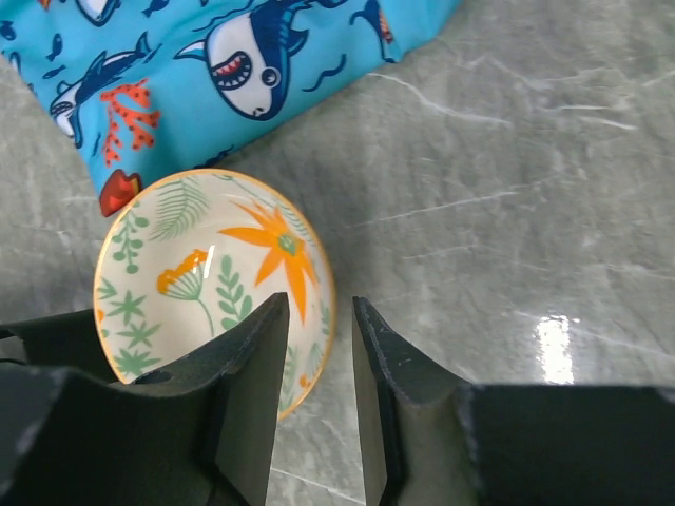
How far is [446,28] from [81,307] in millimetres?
274

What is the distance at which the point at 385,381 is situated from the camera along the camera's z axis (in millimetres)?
75

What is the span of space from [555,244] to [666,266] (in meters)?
0.049

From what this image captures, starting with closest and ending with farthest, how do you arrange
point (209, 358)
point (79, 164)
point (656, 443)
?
point (656, 443) < point (209, 358) < point (79, 164)

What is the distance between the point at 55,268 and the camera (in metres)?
0.271

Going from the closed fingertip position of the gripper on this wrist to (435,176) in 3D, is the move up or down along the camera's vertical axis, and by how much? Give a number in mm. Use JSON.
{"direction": "up", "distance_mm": 59}

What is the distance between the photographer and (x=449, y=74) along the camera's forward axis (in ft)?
0.685

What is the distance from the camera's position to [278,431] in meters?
0.240

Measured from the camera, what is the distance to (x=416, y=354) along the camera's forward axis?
0.093m

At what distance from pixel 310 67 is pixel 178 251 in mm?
118

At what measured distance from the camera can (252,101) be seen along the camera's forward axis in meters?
0.205

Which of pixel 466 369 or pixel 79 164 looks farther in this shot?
pixel 79 164

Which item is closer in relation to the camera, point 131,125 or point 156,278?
point 131,125

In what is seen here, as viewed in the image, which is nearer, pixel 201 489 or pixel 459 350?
pixel 201 489

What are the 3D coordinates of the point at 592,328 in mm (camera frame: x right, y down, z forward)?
(125, 35, 200)

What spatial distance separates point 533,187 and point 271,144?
0.140m

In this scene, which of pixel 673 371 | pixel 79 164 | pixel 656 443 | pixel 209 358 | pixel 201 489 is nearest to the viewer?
pixel 656 443

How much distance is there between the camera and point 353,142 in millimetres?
222

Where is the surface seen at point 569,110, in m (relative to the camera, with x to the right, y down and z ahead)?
(0.112, -0.070, 0.197)

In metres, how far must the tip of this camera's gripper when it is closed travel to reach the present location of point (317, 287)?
0.040

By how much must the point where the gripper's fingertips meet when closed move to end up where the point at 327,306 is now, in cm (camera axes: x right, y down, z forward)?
(0.2, 0.4, 2.7)

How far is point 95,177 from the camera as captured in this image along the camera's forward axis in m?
0.209

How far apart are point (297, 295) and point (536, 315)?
0.122 m

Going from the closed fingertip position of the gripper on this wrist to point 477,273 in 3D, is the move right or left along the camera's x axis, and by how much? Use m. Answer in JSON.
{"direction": "right", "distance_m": 0.078}

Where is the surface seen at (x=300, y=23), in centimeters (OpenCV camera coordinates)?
(-1.7, -11.3, 19.9)

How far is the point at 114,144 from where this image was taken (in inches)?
7.83
